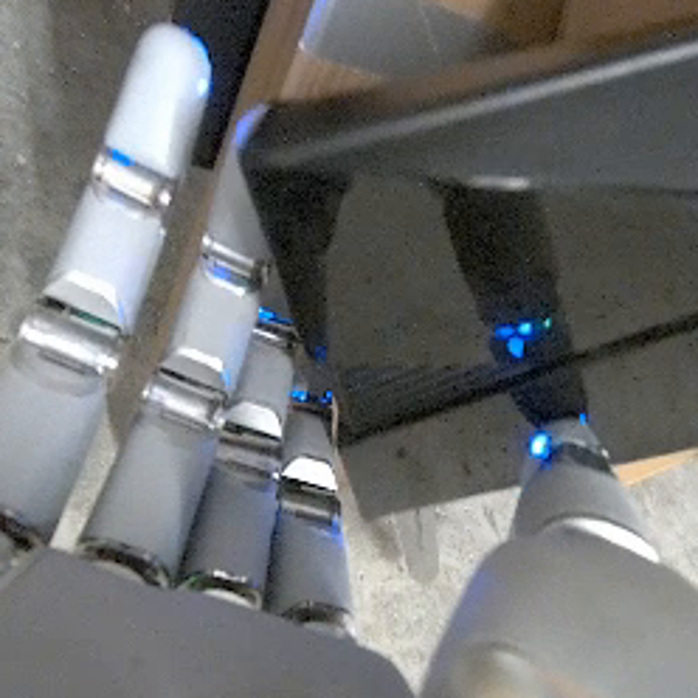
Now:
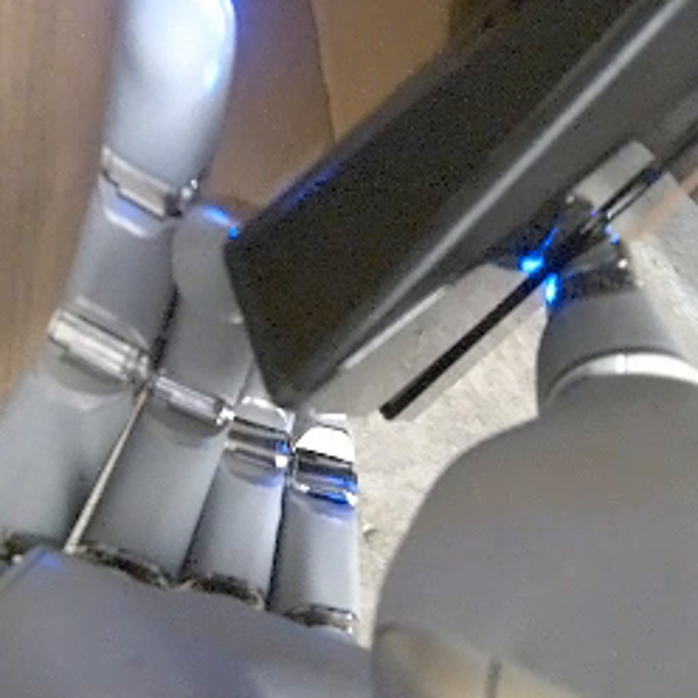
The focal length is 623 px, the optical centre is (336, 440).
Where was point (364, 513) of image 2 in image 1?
hidden
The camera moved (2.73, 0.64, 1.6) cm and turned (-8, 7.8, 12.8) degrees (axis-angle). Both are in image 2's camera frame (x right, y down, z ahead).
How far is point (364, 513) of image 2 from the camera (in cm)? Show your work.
Match in image 1: hidden, so can't triangulate
Estimated depth ≈ 35.3 cm
